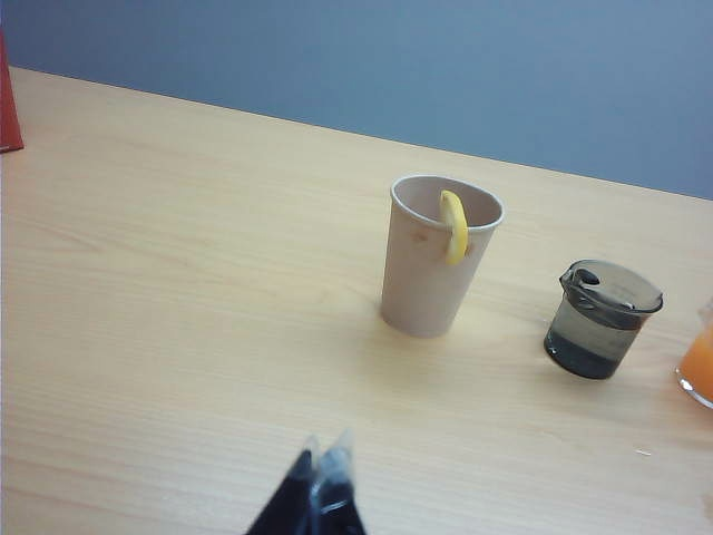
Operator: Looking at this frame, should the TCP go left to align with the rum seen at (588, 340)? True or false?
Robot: false
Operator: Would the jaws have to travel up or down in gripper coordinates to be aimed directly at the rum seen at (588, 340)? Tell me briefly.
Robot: Shift down.
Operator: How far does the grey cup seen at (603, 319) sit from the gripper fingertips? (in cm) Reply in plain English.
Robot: Straight-line range from the fingertips to the grey cup seen at (603, 319): 27.3 cm.
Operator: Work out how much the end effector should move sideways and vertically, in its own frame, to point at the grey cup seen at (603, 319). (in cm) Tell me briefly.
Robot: Shift 15.6 cm right and 10.3 cm down.
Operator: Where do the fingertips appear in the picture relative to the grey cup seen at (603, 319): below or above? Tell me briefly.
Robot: The fingertips appear below the grey cup seen at (603, 319) in the picture.
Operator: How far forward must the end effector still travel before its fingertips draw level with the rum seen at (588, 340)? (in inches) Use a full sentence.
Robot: For the fingertips to be even with the rum seen at (588, 340), the arm must advance 7.9 in.
